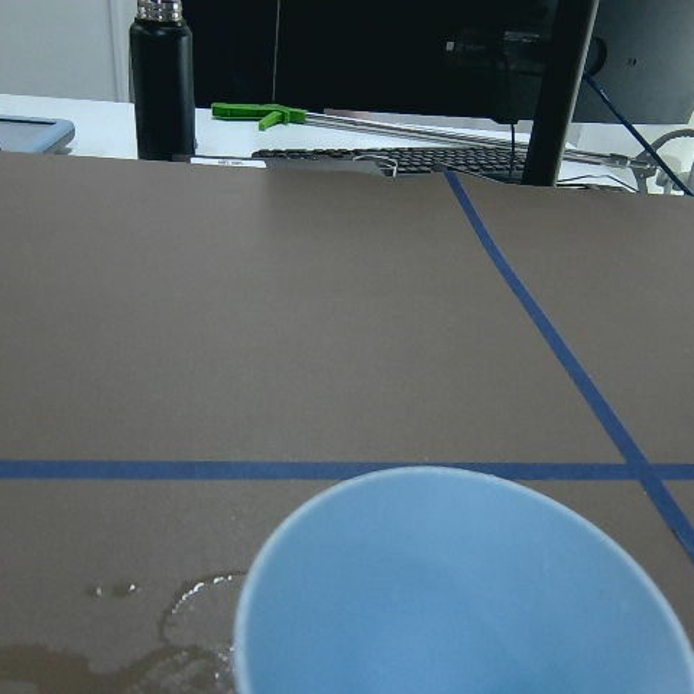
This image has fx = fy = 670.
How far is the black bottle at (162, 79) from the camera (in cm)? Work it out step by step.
Physical size: about 6.5 cm
Edge pixels: (133, 81), (190, 79)
Size in the image = sqrt((190 - 133)^2 + (81 - 79)^2) = 57 px
Distance = focal length * physical size / size in the image = 670 * 6.5 / 57 = 76.4 cm
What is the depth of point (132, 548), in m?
0.22
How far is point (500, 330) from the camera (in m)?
0.38
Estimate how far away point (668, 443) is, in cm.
30.2
